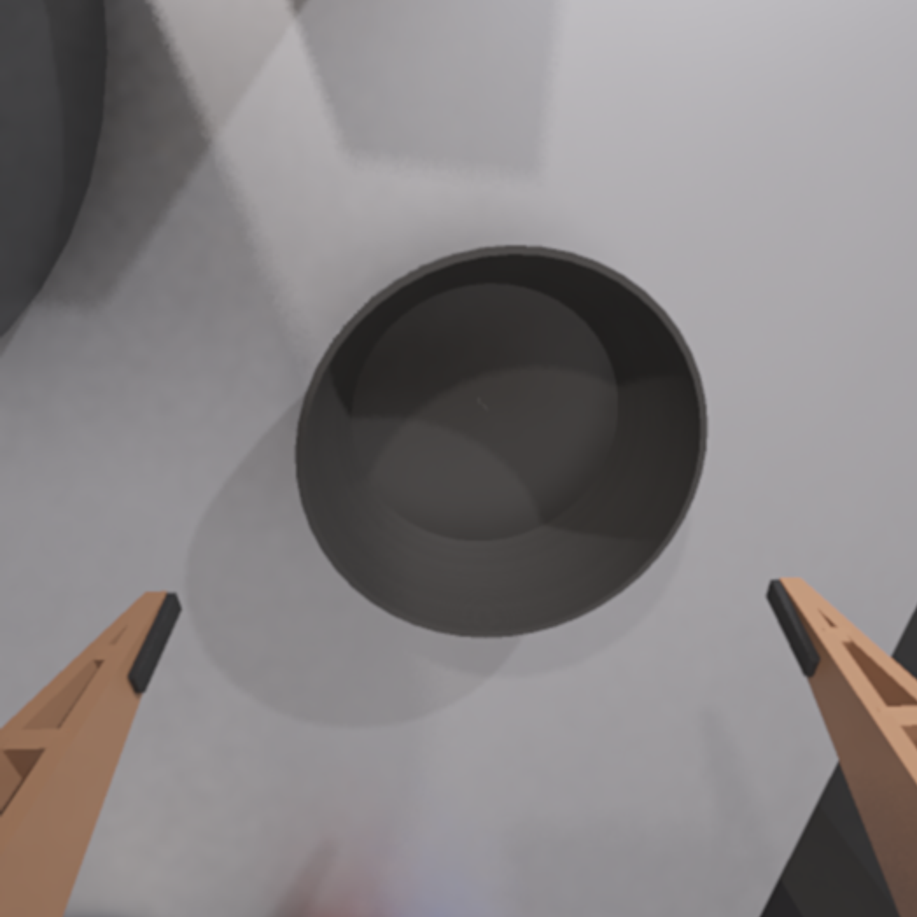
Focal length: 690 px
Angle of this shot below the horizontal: 67 degrees
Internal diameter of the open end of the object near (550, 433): 0.099 metres
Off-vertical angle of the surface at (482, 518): 90 degrees
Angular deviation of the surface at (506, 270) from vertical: 25 degrees
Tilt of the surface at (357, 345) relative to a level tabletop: 67 degrees
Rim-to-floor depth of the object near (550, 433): 0.032 metres
